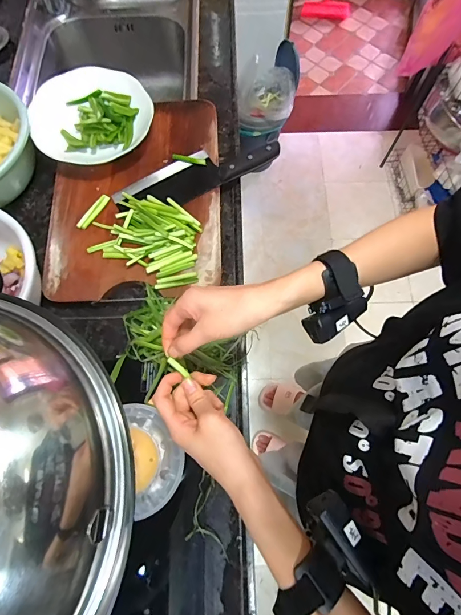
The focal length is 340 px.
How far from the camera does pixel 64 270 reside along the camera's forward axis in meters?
0.54

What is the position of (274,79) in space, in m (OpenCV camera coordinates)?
(0.168, -0.879, 1.311)

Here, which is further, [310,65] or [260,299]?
[310,65]

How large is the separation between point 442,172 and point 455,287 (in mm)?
1117

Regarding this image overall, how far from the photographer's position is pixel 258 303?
321 mm

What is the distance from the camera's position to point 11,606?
306 millimetres

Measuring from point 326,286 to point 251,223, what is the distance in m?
1.17

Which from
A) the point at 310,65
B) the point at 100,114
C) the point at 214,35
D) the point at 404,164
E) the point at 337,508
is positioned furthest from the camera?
the point at 310,65

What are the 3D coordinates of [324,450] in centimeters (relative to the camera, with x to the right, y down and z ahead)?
(11.1, 17.0, 40.4)

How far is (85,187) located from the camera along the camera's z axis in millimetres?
585

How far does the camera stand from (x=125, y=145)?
0.60 m

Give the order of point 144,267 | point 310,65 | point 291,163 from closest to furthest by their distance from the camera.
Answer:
point 144,267
point 291,163
point 310,65

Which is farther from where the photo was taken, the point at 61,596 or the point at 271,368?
the point at 271,368

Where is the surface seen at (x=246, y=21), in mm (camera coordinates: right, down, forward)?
(56, -1016, 1213)

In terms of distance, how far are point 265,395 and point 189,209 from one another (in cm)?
80.2

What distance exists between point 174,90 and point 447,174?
941mm

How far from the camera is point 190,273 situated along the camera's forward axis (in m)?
0.53

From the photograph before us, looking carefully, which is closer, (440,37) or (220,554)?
(220,554)

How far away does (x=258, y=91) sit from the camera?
1308 millimetres

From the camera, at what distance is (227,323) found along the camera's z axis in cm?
32.1

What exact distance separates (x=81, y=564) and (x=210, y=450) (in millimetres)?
208

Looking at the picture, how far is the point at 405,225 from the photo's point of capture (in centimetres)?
33.0

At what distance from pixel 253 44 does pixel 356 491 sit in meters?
1.47
